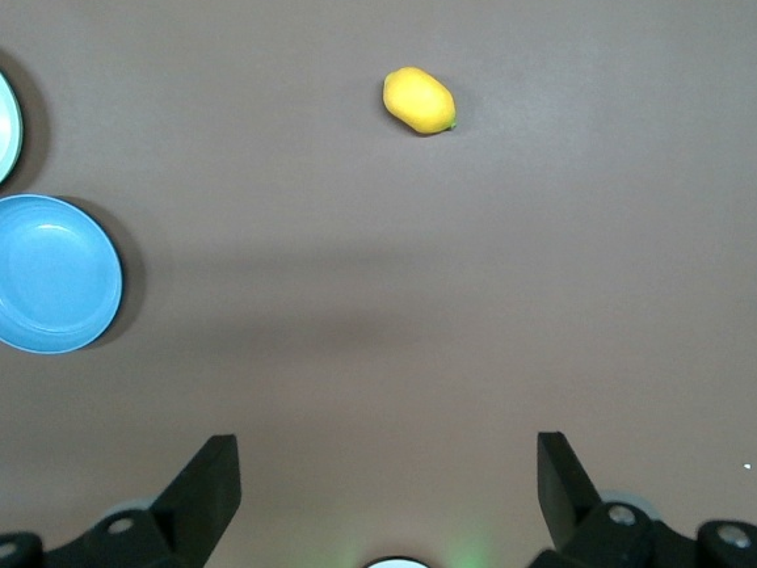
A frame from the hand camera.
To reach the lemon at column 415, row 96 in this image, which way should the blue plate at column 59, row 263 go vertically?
up

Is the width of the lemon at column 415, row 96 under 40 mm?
no

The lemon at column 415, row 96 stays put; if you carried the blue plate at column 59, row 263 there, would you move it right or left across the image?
right

